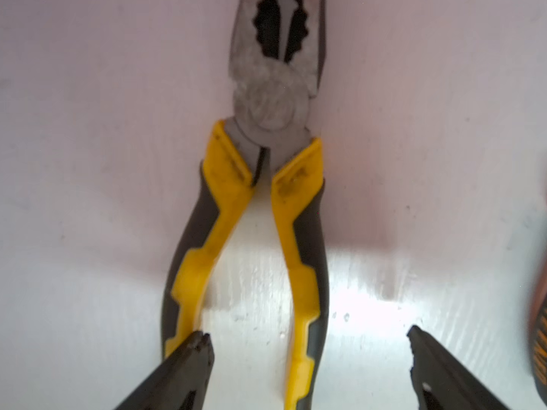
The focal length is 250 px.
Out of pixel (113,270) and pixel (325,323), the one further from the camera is pixel (113,270).
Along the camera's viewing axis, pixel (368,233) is 93 mm out.
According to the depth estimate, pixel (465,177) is 81 mm from the camera.
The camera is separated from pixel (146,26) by 80 mm.
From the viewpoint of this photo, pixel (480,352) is 105 mm away.
